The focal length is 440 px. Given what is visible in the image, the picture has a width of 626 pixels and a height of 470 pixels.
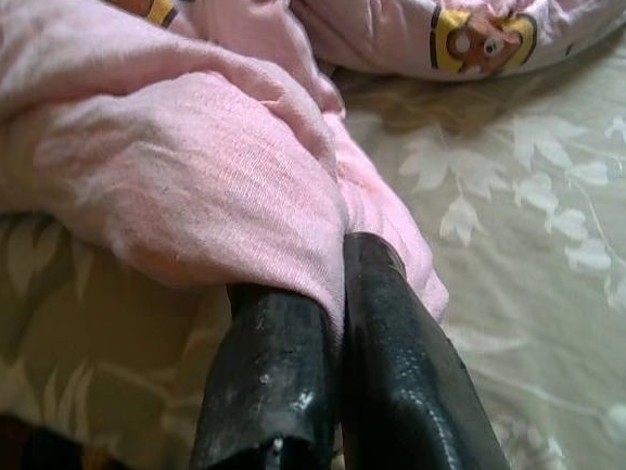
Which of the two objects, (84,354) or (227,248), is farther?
(84,354)

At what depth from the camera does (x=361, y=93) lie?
0.300 meters

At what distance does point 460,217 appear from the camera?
281 millimetres

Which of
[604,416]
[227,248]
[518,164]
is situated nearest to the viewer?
[227,248]

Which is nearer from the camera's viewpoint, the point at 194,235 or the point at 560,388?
the point at 194,235

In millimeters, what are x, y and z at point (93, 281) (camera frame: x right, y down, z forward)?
(-138, 29, 269)

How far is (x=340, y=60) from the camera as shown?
28.7 cm

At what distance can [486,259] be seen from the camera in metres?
0.273

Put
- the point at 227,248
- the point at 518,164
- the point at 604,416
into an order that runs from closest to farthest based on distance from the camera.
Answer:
the point at 227,248 → the point at 604,416 → the point at 518,164

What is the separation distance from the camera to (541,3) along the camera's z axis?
27.8cm

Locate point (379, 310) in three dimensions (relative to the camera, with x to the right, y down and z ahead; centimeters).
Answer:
(0.9, 1.1, 6.2)

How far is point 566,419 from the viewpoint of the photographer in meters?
0.247

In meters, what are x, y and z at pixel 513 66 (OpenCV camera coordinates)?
(0.140, -0.118, 0.300)

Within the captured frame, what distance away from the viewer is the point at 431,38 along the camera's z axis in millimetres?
270

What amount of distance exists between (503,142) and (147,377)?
278 millimetres

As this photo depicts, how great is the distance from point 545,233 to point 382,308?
25.8 centimetres

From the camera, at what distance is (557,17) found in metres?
0.286

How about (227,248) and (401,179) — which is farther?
(401,179)

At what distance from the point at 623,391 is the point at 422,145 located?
0.188m

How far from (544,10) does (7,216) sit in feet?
1.223

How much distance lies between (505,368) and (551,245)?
0.085 meters

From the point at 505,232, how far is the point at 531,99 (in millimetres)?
105

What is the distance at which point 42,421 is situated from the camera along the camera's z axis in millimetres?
282
